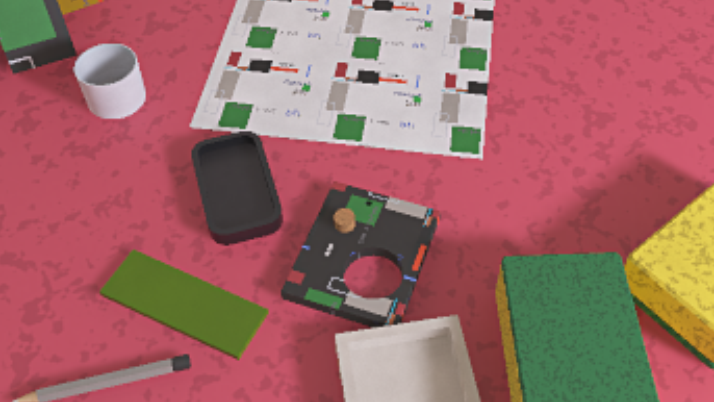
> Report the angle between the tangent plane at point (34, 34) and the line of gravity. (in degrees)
30 degrees
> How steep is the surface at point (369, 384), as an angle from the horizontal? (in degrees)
0 degrees
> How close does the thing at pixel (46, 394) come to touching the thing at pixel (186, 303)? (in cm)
1 cm
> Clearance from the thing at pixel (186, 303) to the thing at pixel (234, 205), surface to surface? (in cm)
3 cm
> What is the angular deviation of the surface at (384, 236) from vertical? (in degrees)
89 degrees
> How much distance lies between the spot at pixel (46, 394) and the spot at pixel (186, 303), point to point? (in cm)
9 cm
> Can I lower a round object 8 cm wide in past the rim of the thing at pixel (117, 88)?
no
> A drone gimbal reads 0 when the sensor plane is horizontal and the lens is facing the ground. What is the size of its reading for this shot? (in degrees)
36 degrees
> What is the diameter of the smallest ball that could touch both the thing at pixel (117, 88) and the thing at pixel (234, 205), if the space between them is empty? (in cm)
7 cm
